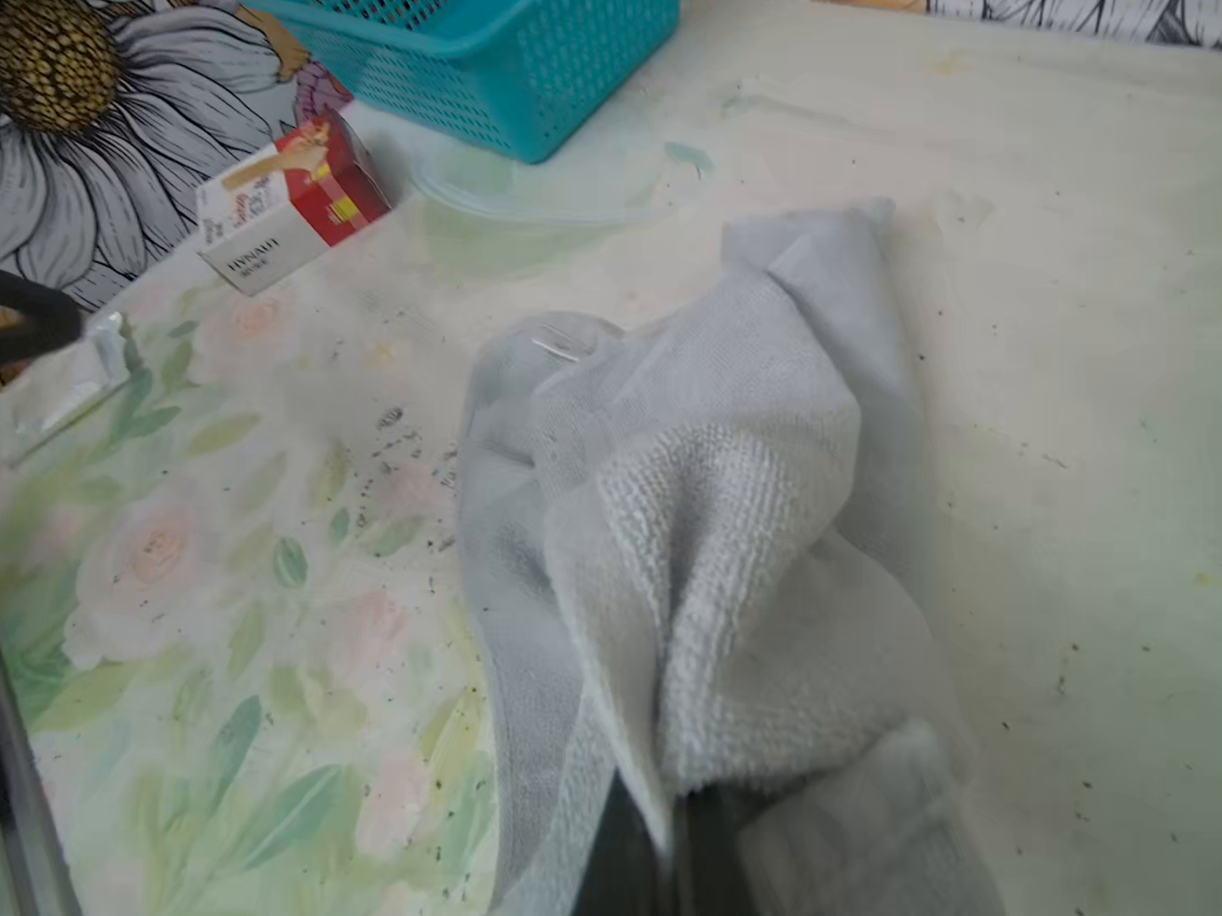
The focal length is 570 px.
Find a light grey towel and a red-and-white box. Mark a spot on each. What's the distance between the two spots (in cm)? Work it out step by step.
Light grey towel: at (738, 574), depth ≈ 9.8 cm
Red-and-white box: at (298, 196), depth ≈ 42.8 cm
Gap in the image plane ≈ 34.9 cm
Depth gap = 42.8 - 9.8 = 33.0 cm
Total distance = √(gap in the image plane² + depth gap²) = √(34.9² + 33.0²) = 48.0 cm
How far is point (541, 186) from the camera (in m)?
0.434
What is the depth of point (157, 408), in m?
0.419
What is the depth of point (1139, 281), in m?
0.280
